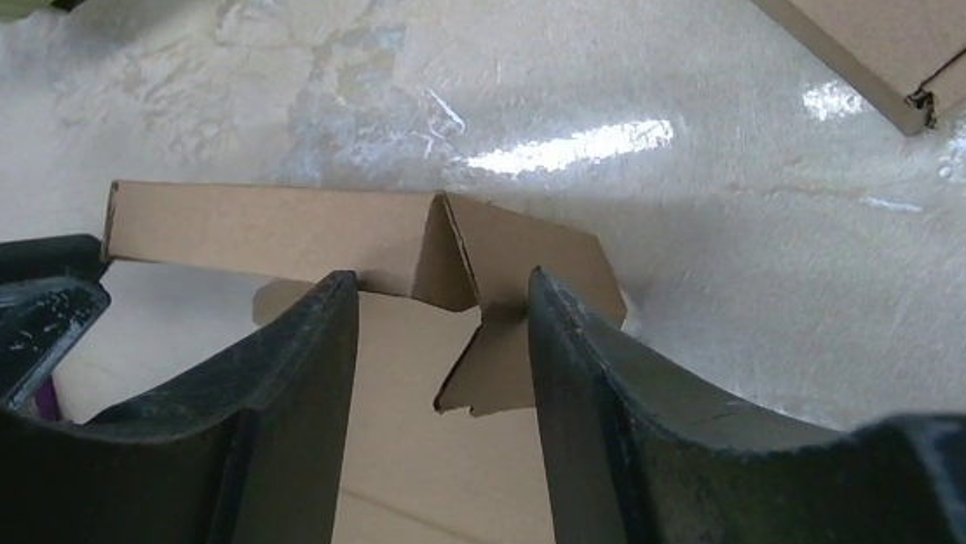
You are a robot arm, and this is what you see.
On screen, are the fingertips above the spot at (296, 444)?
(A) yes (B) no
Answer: A
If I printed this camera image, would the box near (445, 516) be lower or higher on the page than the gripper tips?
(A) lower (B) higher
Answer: A
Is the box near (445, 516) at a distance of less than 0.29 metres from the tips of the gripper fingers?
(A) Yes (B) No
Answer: A
